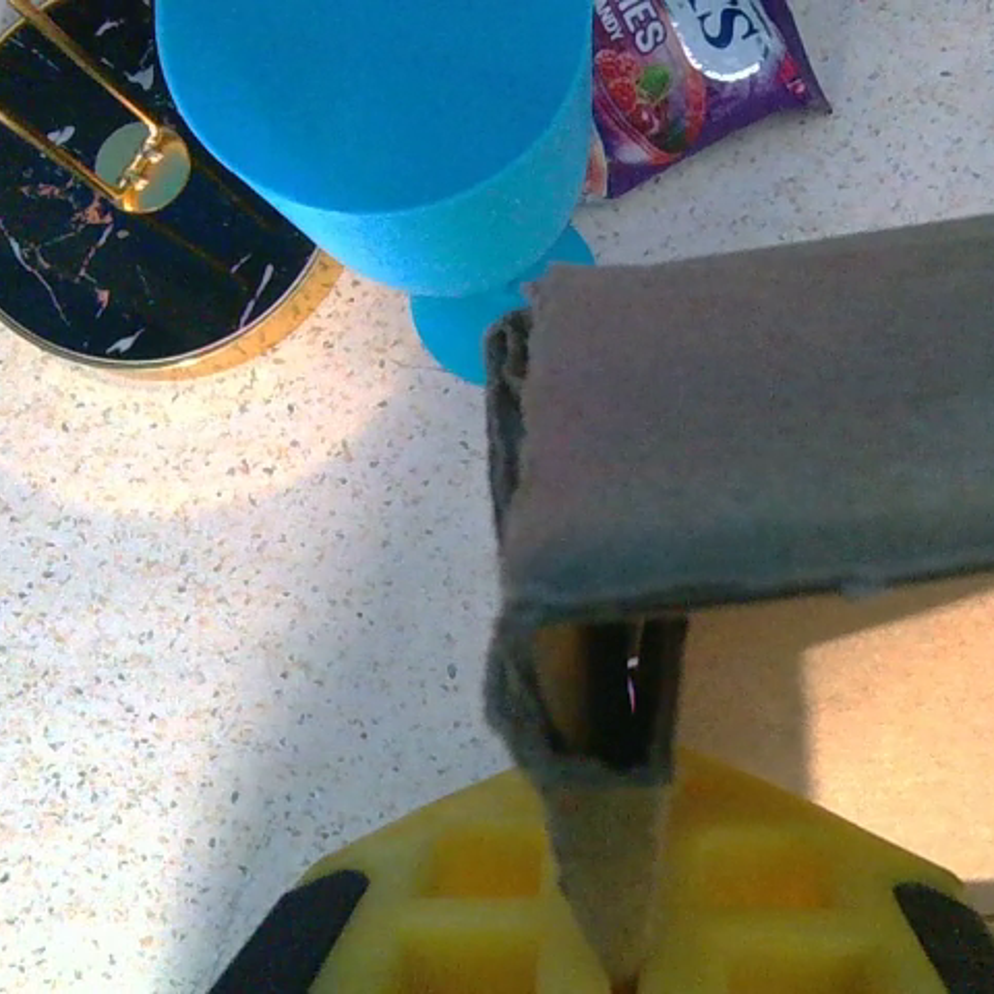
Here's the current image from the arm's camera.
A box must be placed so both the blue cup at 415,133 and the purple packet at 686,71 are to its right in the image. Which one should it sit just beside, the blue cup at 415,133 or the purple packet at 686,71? The blue cup.
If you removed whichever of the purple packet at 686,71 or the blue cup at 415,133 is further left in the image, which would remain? The purple packet.
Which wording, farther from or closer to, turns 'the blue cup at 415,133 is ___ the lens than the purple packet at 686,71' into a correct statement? Closer to.
